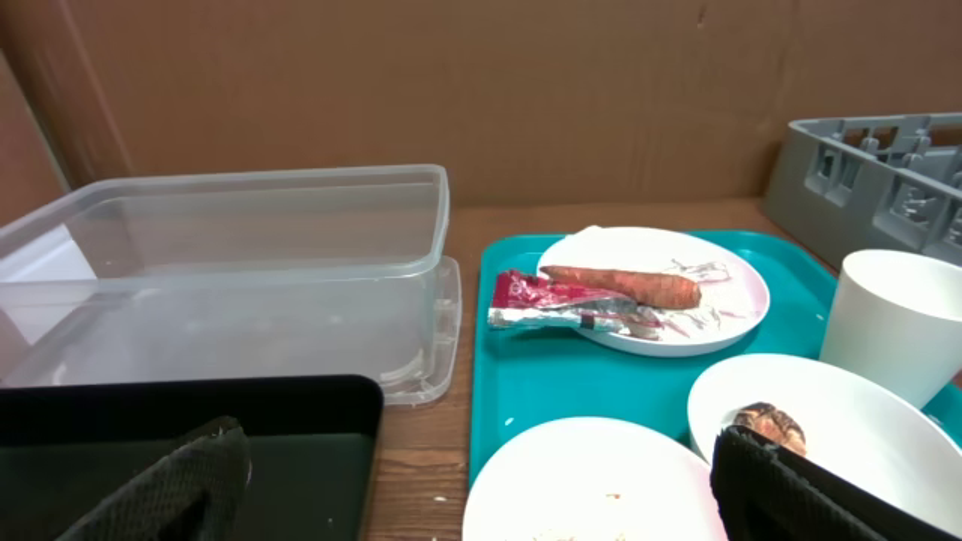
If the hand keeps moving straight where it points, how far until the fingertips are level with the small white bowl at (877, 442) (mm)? 118 mm.
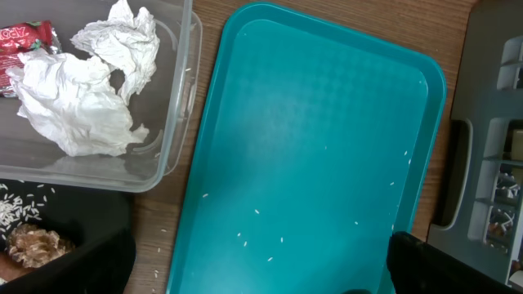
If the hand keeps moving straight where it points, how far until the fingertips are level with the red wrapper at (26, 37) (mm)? 193 mm.
